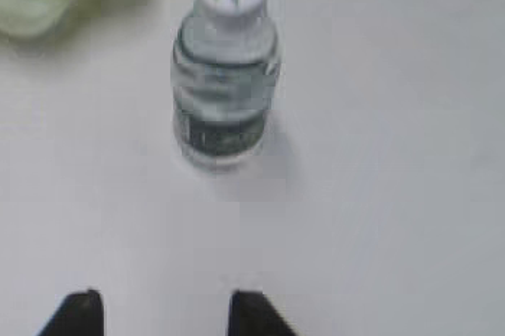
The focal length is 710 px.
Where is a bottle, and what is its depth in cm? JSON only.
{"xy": [224, 87], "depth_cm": 35.8}
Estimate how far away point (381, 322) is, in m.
0.419
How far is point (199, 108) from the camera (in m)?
0.381
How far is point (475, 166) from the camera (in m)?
0.455
